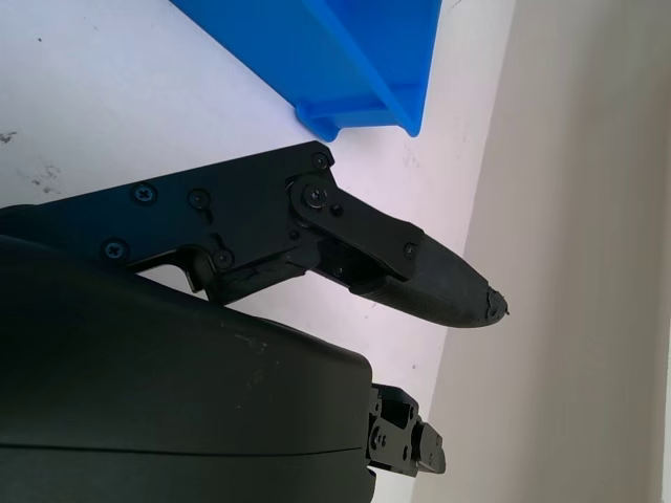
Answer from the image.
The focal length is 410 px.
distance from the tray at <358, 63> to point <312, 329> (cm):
17.8
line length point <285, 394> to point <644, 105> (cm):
66.6
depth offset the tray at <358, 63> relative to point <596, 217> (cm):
-31.9
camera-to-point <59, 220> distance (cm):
6.5
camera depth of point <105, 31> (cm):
17.2
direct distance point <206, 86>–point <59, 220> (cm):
17.2
